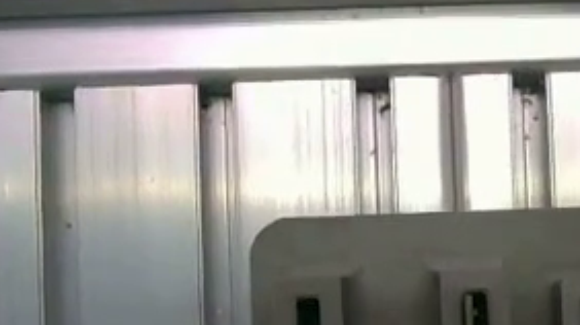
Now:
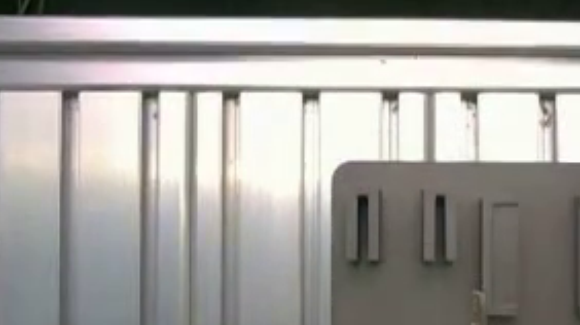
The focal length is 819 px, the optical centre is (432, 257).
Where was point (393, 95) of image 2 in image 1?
[380, 83]
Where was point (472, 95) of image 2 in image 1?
[533, 77]
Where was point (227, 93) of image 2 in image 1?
[48, 90]
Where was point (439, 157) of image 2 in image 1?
[471, 199]
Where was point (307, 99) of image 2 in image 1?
[209, 96]
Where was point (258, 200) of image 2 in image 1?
[116, 299]
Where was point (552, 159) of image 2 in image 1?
out of view
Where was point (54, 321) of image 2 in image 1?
out of view
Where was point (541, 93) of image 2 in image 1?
out of view
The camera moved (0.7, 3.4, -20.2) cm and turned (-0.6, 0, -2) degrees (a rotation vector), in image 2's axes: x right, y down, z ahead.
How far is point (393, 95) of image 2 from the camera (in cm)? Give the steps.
In image 1: (380, 83)
Lens distortion: small
Without the rotation = (380, 83) rotated by (0.6, 0, 2) degrees = (386, 72)
Shift in y = 72 − 95 = -23 px
Pixels from centre = 72 − 257 = -185 px
Depth = (focal length × move down − pixels from centre × move ahead) ÷ shift = (819 × 3.4 − (-185) × (-20.2)) ÷ (-23) = (2784.6 − 3737) ÷ (-23) = -952.4 ÷ (-23) = 41.4 cm
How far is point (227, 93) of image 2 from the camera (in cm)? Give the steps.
In image 1: (48, 90)
Lens distortion: small
Without the rotation = (48, 90) rotated by (0.6, 0, 2) degrees = (53, 68)
Shift in x = 53 − 227 = -174 px
Pixels from centre = 53 − 432 = -379 px
Depth = (focal length × move right − pixels from centre × move ahead) ÷ shift = (819 × 0.7 − (-379) × (-20.2)) ÷ (-174) = (573.3 − 7655.8) ÷ (-174) = -7082.5 ÷ (-174) = 40.7 cm
